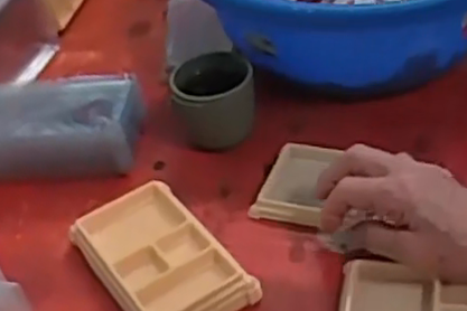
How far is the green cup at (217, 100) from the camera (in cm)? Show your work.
Opposite edges: (212, 52), (212, 151)
Real size ≈ 8.1 cm
Size in pixels = 151 - 52 = 99 px
Focal length ≈ 770 px
Depth = focal length × real size / size in pixels = 770 × 8.1 / 99 = 63.0 cm
